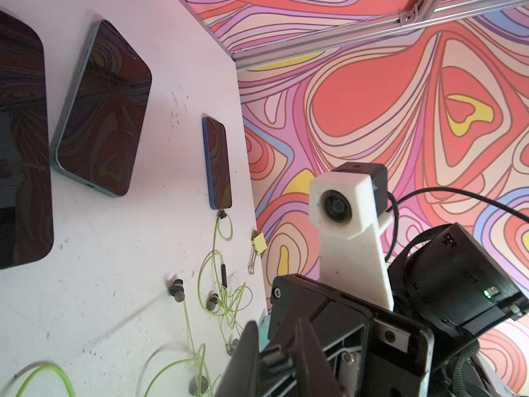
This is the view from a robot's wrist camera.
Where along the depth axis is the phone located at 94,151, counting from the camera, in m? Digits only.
0.223
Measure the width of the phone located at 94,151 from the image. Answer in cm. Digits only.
7.2
